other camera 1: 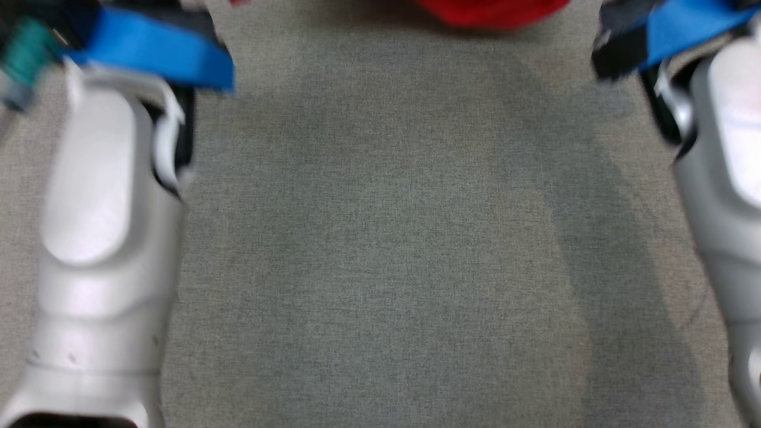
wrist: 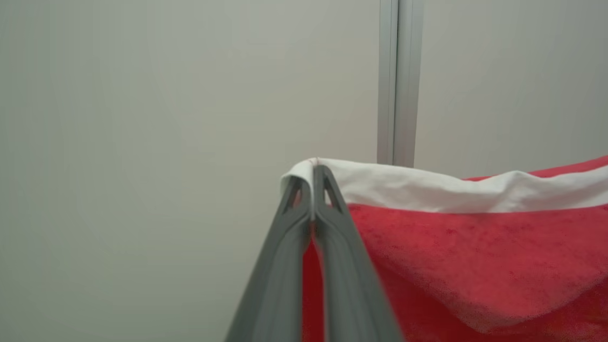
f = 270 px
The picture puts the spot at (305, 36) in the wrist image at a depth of 39.1 cm.
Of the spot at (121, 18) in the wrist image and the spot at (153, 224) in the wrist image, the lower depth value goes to the spot at (121, 18) in the wrist image.
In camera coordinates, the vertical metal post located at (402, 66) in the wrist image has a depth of 41.4 cm.
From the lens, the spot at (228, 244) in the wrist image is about 48.5 cm away.
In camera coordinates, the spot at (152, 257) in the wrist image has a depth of 48.3 cm.
